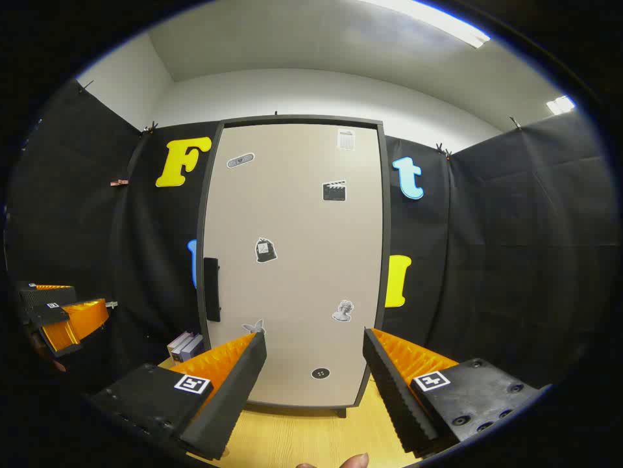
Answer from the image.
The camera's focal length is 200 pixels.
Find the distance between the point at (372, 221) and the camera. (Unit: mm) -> 309 mm.
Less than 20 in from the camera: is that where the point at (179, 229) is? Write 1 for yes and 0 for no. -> 0
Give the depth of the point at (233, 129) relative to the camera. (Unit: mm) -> 335 mm.
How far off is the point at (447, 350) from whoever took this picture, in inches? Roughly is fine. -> 21 in.
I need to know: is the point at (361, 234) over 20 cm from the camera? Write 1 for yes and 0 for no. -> 1
